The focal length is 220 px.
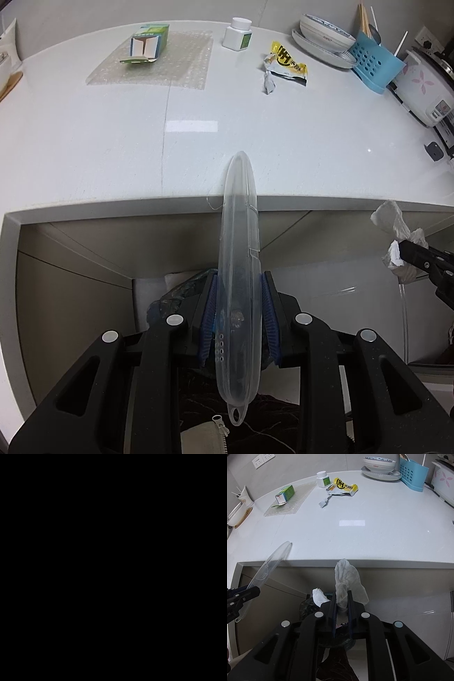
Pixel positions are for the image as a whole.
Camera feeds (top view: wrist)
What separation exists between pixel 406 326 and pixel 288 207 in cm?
171.1

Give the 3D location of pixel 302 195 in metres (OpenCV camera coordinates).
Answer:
(0.077, -0.033, 0.209)

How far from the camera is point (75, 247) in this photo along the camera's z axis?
34.0 cm

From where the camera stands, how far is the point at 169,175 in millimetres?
190

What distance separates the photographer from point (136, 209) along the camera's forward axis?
0.193 meters

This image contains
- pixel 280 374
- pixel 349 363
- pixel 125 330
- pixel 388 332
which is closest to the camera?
pixel 349 363

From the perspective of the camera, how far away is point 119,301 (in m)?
0.629

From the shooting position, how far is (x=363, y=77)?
1.239ft

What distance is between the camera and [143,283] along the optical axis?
34.46 inches

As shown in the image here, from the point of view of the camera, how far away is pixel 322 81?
1.047 feet

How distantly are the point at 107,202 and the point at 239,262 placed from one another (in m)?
0.132

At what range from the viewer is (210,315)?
91 millimetres

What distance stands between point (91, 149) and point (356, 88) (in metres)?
0.530

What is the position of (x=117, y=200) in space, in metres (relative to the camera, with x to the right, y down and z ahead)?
(-0.098, -0.024, 0.175)

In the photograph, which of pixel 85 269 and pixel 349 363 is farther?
pixel 85 269

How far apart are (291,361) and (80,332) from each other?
46.3cm
